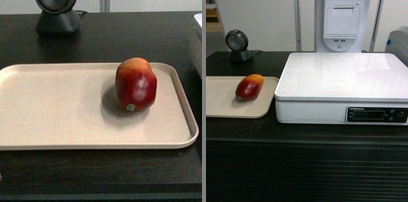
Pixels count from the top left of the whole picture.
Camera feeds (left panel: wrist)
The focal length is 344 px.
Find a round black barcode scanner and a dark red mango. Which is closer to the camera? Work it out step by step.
Round black barcode scanner: pixel (56, 1), depth ≈ 72.8 cm
Dark red mango: pixel (137, 84), depth ≈ 46.5 cm
Comparison: 46.5 < 72.8
Closer to the camera: dark red mango
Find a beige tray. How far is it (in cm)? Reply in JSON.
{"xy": [47, 113], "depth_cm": 50.0}
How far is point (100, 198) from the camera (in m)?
0.392
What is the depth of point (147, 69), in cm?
49.3
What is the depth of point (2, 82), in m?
0.575
